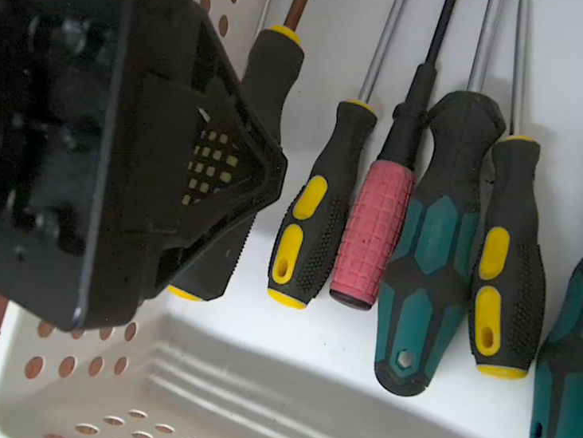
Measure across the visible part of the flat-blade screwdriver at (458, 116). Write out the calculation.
Physical span ≈ 2.8 cm
Opposite edges: (432, 110), (503, 129)
Span in the image = √((503 - 432)² + (129 - 110)²) = 73 px
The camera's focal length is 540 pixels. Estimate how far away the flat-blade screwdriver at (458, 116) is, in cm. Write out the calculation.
Depth = focal length × physical span / span in the image = 540 × 2.8 / 73 = 20.7 cm
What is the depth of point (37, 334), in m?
0.194
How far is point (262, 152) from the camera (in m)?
0.157
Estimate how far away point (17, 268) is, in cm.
10.7
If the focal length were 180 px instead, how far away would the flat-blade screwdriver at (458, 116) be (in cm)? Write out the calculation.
Depth = focal length × physical span / span in the image = 180 × 2.8 / 73 = 6.9 cm
